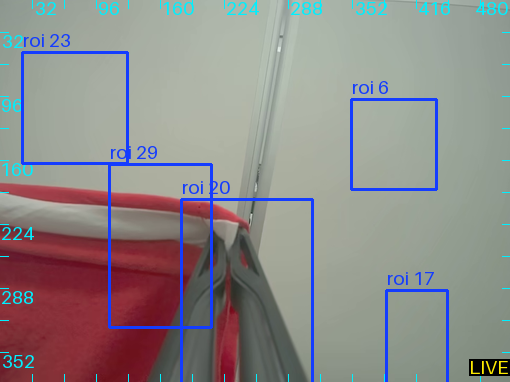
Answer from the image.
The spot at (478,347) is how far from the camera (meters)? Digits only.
0.616
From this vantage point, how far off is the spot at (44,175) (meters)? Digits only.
0.723
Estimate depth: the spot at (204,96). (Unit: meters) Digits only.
0.703
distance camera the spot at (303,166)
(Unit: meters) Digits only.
0.678
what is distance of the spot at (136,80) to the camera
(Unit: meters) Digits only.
0.719
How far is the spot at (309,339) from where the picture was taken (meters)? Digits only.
0.653
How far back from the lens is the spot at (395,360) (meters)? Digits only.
0.631
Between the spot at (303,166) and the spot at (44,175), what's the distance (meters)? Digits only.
0.753
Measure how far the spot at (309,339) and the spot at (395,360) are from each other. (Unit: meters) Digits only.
0.203
